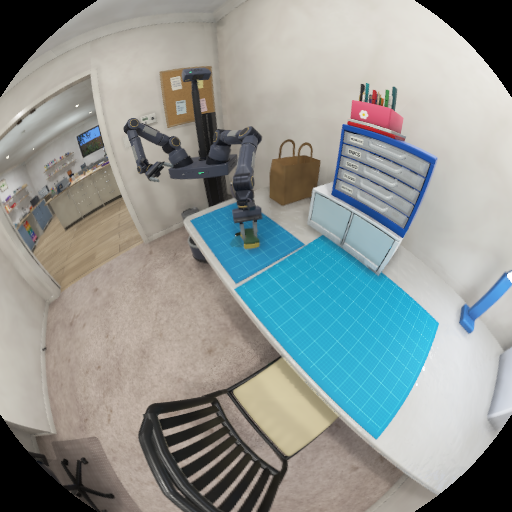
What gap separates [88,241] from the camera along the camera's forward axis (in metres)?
2.099

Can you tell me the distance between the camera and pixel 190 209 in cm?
197.1

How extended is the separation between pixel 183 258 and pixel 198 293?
484 mm

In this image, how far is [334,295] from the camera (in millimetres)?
563

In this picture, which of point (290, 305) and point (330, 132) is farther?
point (330, 132)

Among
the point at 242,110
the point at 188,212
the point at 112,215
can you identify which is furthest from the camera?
the point at 112,215

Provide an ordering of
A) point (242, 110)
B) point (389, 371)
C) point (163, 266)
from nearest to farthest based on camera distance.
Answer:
1. point (389, 371)
2. point (242, 110)
3. point (163, 266)

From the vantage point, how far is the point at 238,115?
137.7 cm

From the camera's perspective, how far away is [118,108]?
0.900 m

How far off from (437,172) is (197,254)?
177.0 cm

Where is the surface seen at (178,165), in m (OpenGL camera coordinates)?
(-0.536, 0.626, -1.069)

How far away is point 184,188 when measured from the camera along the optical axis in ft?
6.156

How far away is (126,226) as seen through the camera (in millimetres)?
2267

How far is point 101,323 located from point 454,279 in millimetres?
2634

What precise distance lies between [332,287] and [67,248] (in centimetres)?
399.8

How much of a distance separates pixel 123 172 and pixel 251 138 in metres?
1.473

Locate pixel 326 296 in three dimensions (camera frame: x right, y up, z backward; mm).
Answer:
(235, -135, -562)

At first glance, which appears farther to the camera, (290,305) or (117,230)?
(117,230)

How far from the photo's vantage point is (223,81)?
122.6 cm

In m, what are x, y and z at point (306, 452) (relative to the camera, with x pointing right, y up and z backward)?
(0.302, -1.175, -0.589)

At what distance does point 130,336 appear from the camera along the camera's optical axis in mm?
1144

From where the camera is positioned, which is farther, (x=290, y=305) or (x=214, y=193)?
(x=214, y=193)

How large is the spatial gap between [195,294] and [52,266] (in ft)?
10.145
